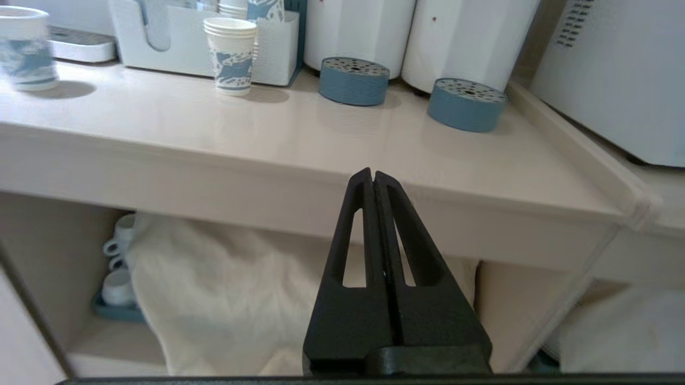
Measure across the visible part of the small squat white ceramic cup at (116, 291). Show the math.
True size ≈ 7.2 cm
Opposite edges: (112, 271), (120, 306)
Size in pixels = sqrt((120 - 112)^2 + (306 - 271)^2) = 36 px
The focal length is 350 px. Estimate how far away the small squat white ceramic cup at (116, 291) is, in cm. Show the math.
Depth = focal length * true size / size in pixels = 350 * 7.2 / 36 = 70.0 cm
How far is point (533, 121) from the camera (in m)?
0.619
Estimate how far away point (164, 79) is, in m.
0.554
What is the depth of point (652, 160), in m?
0.500
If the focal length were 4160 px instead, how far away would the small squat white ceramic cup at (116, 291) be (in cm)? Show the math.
Depth = focal length * true size / size in pixels = 4160 * 7.2 / 36 = 832.0 cm
